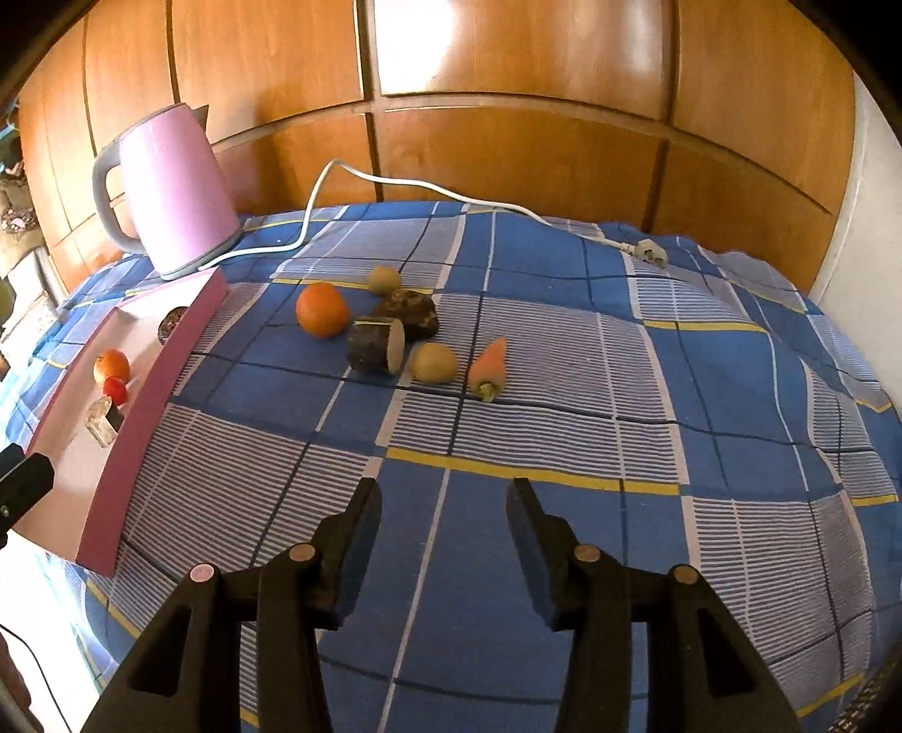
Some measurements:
Prompt: If you rotated the image a full 360 degrees, which side of the orange @ (322, 309) would the carrot be on, right or left?
Response: Right

Prompt: If the carrot were spun around to face directly toward the orange @ (322, 309), which side of the picture would it be facing, left or right?
Response: Left

